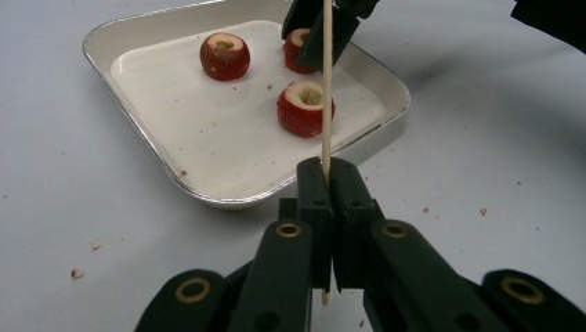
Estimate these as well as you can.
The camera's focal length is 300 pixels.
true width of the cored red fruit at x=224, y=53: 0.028 metres
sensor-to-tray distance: 0.162 metres
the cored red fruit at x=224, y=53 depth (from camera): 0.173 metres
